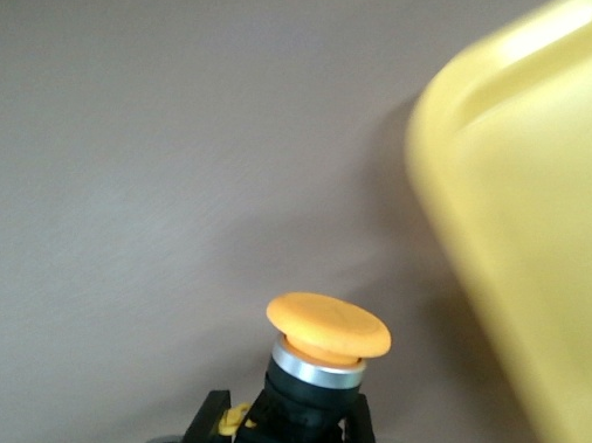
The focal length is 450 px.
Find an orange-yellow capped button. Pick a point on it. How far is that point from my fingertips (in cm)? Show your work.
Where the fingertips would meet: at (289, 417), depth ≈ 16.4 cm
Orange-yellow capped button: at (328, 325), depth ≈ 13.7 cm
Ahead = object depth − fingertip depth = 13.7 − 16.4 = -2.7 cm
Right of the fingertips ≈ 1.4 cm
Down from the fingertips ≈ -3.8 cm
Total distance = √(ahead² + right² + down²) = √((-2.7)² + 1.4² + (-3.8)²) = 4.9 cm
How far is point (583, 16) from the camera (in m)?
0.177
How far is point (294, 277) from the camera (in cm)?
20.7
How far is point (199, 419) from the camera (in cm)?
13.8
